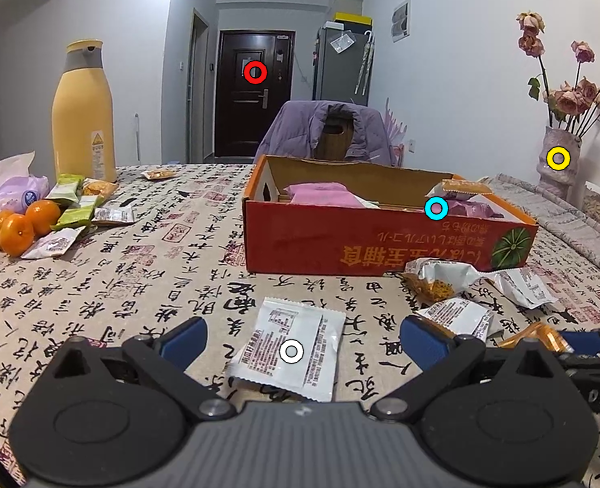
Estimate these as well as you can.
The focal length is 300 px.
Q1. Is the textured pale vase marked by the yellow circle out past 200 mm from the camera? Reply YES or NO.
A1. YES.

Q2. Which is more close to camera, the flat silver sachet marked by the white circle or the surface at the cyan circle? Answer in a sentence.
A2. The flat silver sachet marked by the white circle is nearer.

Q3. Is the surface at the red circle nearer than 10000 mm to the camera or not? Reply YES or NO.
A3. YES.

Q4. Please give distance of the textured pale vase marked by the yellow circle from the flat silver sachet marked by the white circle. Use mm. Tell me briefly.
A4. About 862 mm.

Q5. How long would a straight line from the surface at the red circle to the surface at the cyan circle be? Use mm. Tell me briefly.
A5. roughly 4612 mm

